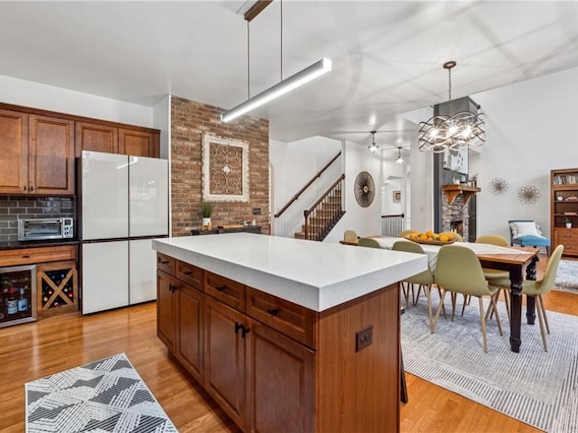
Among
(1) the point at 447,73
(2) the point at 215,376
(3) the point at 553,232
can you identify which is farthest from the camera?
(3) the point at 553,232

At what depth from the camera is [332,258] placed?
163 centimetres

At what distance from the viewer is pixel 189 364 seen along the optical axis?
2.05 meters

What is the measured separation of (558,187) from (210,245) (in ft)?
29.2

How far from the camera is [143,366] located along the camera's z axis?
2373mm

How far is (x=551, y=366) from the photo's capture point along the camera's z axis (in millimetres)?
2342

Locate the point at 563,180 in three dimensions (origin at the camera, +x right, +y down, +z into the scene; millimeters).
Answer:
(6758, -890, 7379)

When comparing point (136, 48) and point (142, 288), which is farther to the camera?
point (142, 288)

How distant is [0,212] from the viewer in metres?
3.47

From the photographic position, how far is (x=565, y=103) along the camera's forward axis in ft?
24.6

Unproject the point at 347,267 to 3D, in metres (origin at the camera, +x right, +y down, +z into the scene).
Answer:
(0.27, 0.24, 1.37)

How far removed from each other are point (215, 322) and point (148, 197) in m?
2.67

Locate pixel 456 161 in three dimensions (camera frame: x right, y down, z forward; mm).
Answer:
(3839, -1272, 6851)

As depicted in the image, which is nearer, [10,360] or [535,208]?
[10,360]

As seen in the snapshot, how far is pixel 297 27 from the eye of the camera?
99.9 inches

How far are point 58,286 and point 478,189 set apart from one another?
8256 millimetres

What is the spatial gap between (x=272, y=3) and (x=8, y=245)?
360cm

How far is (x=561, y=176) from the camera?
24.3 ft

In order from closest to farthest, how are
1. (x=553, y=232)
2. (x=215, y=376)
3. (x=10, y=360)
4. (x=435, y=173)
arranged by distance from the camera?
(x=215, y=376) < (x=10, y=360) < (x=435, y=173) < (x=553, y=232)

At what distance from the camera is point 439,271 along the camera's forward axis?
2932mm

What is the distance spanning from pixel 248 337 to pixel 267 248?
0.71 meters

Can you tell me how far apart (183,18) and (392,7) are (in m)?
1.66

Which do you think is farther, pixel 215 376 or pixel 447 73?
pixel 447 73
